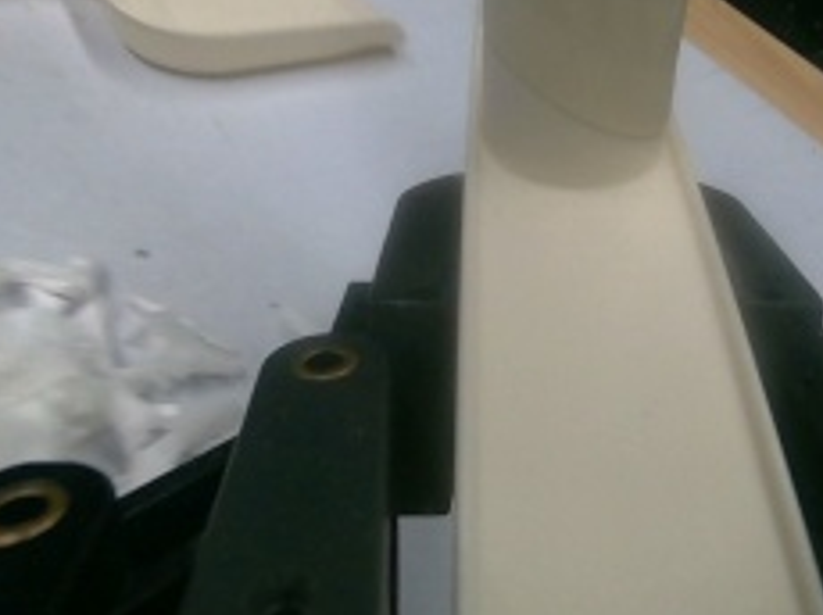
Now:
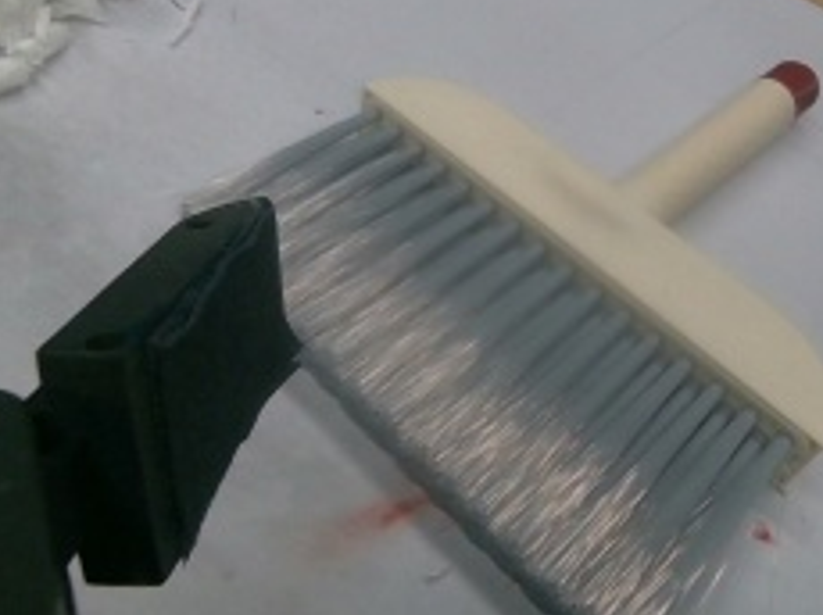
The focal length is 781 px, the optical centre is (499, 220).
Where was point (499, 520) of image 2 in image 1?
out of view
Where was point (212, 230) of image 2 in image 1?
on the gripper
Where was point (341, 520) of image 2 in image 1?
out of view
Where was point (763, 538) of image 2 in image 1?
out of view
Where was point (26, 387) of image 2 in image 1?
out of view
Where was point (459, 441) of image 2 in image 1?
out of view
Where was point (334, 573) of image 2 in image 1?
out of view
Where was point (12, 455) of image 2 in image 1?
on the gripper
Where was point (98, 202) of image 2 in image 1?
out of view
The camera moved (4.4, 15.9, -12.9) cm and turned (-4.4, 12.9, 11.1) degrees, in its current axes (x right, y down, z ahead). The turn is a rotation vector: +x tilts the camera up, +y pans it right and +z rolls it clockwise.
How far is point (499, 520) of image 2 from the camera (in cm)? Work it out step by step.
In image 1: out of view, so can't triangulate
Depth by eye ≈ 16.2 cm
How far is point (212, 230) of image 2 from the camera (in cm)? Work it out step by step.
In image 1: it moves with the camera, so can't triangulate
Depth by eye ≈ 8.8 cm
